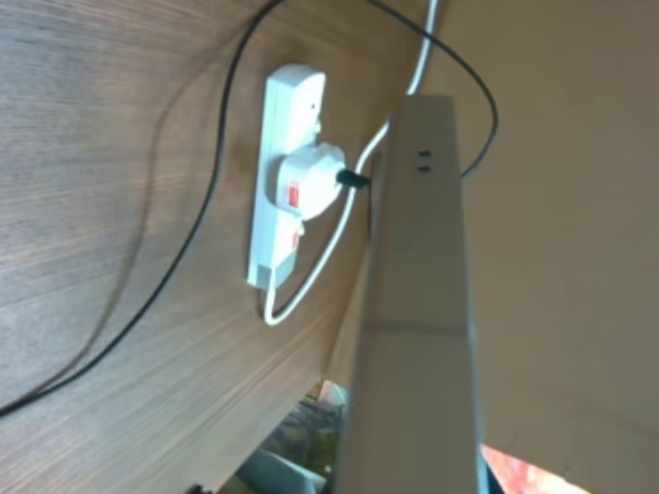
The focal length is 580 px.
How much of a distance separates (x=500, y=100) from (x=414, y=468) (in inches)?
30.96

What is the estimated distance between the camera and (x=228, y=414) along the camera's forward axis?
63.6 cm

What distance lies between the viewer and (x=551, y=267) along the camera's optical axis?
813mm

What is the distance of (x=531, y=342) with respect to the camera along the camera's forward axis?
2.808ft

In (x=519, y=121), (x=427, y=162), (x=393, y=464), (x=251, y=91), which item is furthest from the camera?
(x=519, y=121)

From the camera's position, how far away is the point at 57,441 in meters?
0.38

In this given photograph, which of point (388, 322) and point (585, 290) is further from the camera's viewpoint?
point (585, 290)

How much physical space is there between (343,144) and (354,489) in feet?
1.90

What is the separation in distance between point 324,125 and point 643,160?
463 millimetres

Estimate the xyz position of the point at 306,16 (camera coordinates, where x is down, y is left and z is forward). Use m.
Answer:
(-0.173, 0.016, 0.443)

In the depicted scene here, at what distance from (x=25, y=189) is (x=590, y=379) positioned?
807mm

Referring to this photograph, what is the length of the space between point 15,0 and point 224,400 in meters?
0.45

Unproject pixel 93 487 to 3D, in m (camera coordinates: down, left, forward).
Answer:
(0.175, 0.169, 0.442)

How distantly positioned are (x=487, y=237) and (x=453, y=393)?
0.80 m

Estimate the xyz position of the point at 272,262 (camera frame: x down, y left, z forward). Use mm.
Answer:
(13, 47, 515)

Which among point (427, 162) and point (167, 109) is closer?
point (427, 162)

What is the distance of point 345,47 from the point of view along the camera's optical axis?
52.8cm

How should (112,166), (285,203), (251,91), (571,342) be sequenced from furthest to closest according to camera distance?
(571,342) → (285,203) → (251,91) → (112,166)

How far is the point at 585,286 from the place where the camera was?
80.2 cm

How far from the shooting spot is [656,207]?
736mm

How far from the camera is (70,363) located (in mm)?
360

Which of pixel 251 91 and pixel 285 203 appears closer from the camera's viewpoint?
pixel 251 91

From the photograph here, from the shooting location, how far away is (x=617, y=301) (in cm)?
78.9
